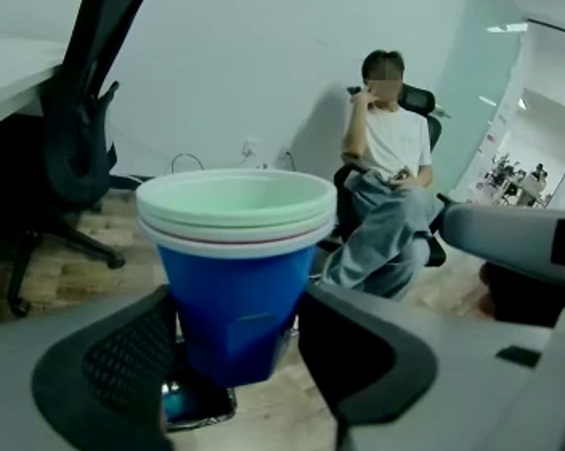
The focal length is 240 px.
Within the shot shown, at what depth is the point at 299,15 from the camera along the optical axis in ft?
3.051

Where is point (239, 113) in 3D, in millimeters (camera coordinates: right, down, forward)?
(-215, -592, 1173)

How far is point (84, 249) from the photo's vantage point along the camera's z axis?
0.813 metres

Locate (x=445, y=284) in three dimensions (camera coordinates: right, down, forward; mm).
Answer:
(1197, 472, 1709)

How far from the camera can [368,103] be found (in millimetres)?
1019

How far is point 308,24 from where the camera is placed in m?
0.986

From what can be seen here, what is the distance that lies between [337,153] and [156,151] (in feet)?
4.006

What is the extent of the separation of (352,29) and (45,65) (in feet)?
4.777

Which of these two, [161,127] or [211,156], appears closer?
[161,127]

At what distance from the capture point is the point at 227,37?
34.15 inches

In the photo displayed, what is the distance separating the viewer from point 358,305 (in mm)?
83

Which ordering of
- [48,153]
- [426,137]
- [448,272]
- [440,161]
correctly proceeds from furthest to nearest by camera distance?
[440,161] → [448,272] → [426,137] → [48,153]

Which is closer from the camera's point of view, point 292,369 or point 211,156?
point 292,369

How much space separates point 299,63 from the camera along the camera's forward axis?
111.5cm

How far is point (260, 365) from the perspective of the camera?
0.313 ft

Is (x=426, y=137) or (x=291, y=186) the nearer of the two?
(x=291, y=186)

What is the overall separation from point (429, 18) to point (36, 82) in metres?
2.149

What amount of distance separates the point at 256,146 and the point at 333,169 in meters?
0.677

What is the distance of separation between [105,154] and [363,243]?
86.8 centimetres

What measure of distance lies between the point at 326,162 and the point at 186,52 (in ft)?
3.899

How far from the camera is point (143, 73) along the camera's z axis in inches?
31.51

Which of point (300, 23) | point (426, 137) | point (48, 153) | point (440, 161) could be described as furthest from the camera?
point (440, 161)

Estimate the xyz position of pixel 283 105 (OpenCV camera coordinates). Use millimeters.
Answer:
(20, -670, 1254)
